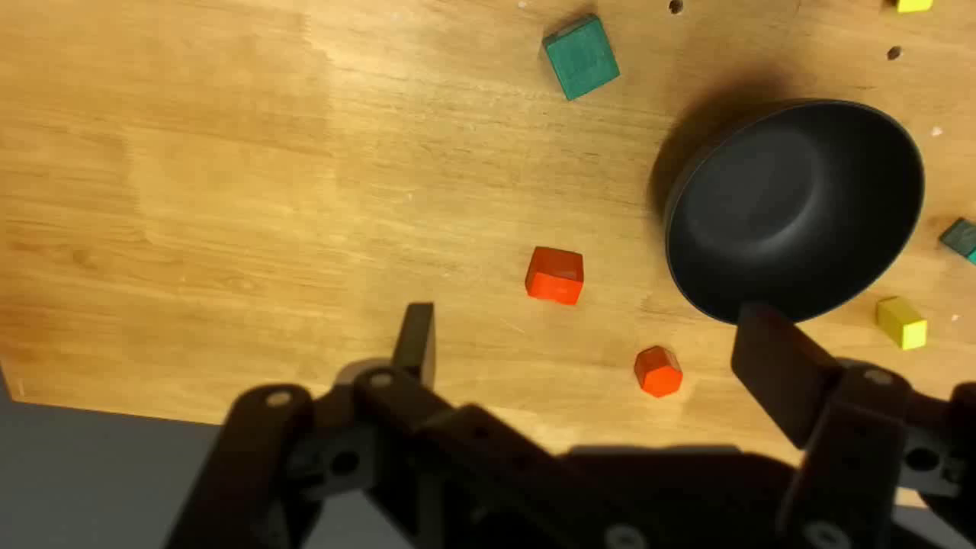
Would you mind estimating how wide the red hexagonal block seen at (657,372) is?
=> I'd estimate 39 millimetres.
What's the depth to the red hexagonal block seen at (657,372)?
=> Somewhere near 499 millimetres.
